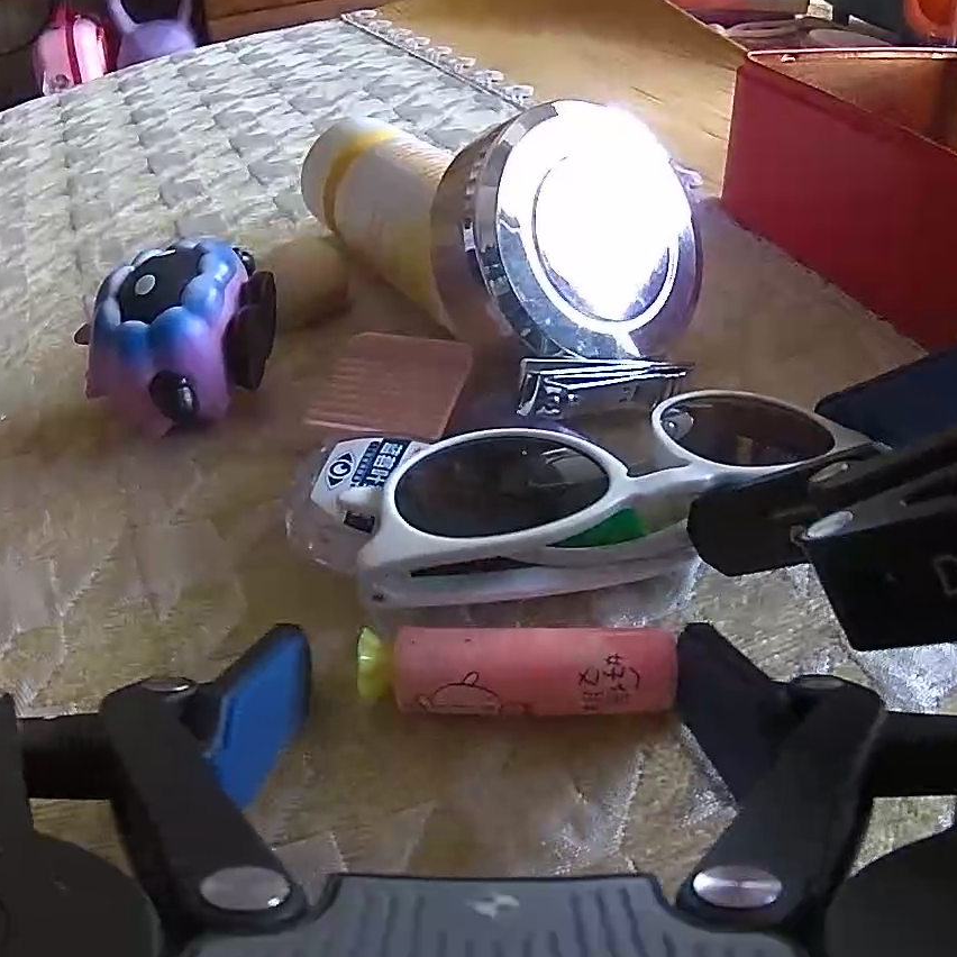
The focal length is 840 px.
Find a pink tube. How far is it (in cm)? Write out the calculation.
Position in the image: (530, 672)
Edge pixels: (519, 627), (519, 717)
Apparent size = 717 − 627 = 90 px
Physical size ≈ 1.7 cm
Distance = focal length × physical size ÷ apparent size = 840 × 1.7 ÷ 90 = 15.9 cm
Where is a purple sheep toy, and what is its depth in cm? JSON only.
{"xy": [176, 349], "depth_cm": 19.3}
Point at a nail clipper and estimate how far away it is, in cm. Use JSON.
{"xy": [598, 383], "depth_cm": 20.9}
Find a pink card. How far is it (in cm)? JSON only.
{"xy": [395, 389], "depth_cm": 22.2}
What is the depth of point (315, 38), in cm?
55.8
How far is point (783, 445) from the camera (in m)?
0.186
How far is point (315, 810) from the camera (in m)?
0.140
